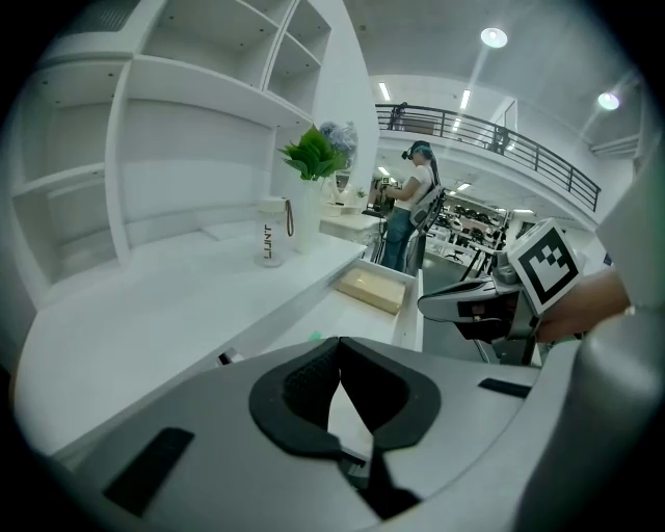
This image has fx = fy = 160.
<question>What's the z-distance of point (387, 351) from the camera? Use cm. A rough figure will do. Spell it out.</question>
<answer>Eight centimetres.</answer>
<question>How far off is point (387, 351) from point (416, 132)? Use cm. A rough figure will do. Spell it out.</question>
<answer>Five hundred twenty-seven centimetres.</answer>
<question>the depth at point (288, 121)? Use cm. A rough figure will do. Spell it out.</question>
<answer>Fifty-five centimetres.</answer>
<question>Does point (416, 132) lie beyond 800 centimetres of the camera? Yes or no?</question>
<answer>No.</answer>
